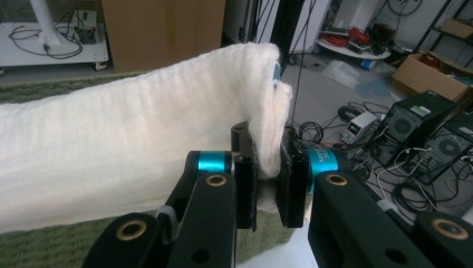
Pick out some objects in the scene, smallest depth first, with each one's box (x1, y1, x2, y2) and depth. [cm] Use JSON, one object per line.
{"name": "green knitted mat", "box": [0, 73, 293, 268], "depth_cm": 27.2}
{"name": "white electronic device", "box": [341, 112, 377, 144], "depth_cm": 141.8}
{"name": "white wheeled base", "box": [0, 22, 108, 70], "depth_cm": 151.6}
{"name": "brown cardboard box", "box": [102, 0, 225, 73], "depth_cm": 161.4}
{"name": "white electronic device", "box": [71, 10, 99, 45], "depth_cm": 169.7}
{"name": "brown cardboard box", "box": [392, 54, 473, 109], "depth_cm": 203.7}
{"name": "brown cardboard box", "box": [441, 19, 473, 39], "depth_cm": 207.1}
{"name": "red cable", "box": [348, 27, 370, 46], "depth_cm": 239.8}
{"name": "white wheeled base", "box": [318, 40, 390, 70], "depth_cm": 244.5}
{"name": "white electronic device", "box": [321, 27, 349, 37], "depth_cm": 248.6}
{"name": "red cable", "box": [321, 35, 349, 47], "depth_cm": 248.9}

